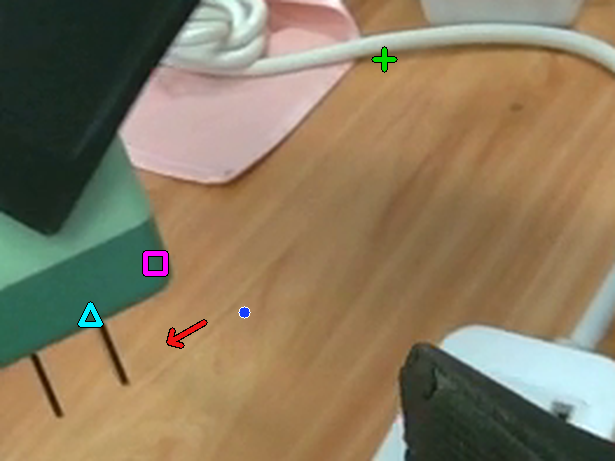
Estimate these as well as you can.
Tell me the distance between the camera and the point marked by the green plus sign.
Approx. 42.7 cm.
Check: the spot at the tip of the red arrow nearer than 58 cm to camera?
Yes.
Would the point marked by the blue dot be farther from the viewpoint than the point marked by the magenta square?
Yes.
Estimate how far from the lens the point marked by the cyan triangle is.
Approx. 15.9 cm.
